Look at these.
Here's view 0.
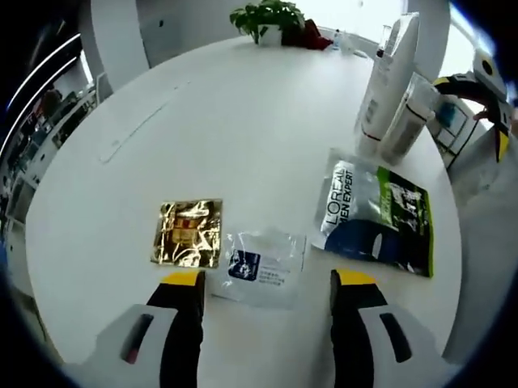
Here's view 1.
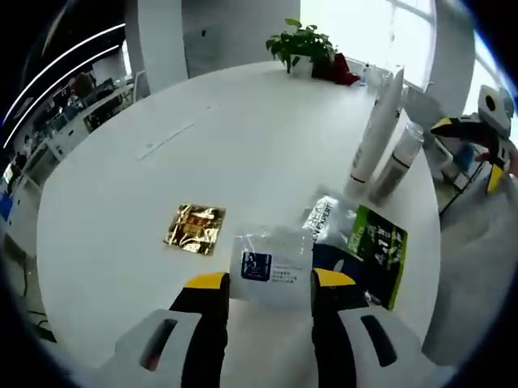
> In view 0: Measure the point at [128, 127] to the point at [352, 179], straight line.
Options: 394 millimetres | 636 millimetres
394 millimetres
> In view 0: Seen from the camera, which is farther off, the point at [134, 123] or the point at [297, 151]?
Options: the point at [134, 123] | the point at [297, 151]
the point at [134, 123]
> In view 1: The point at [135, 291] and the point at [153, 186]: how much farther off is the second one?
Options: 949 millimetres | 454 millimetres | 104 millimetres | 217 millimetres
104 millimetres
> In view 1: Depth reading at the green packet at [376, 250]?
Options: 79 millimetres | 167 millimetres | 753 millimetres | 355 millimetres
167 millimetres
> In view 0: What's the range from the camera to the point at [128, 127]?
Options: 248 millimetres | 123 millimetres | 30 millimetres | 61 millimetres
248 millimetres
